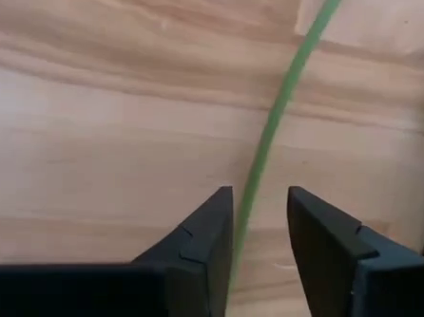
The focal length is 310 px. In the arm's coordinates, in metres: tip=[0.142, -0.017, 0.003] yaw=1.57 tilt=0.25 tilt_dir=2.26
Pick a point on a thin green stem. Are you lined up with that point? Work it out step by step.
Thin green stem: pixel (281, 99)
Going straight down, the gripper lands at: (247, 176)
Error right in the image ≈ 0.015 m
Error up in the image ≈ 0.033 m
Image right, in the arm's axes = (cos(yaw), sin(yaw)) = (cos(1.57), sin(1.57)) = (0.001, 1.000)
Image up, in the arm's axes = (-sin(yaw), cos(yaw)) = (-1.000, 0.001)
Move = error right × image right + error up × image up = 0.015 × (0.001, 1.000) + 0.033 × (-1.000, 0.001) = (-0.033, 0.015) m
Goal = tip + move = (0.142, -0.017) + (-0.033, 0.015) = (0.109, -0.002) m
Length of the move = √((-0.033)² + 0.015²) = 0.036 m
Lined up (within 0.02 m)? 0.036 ≥ 0.02, so no
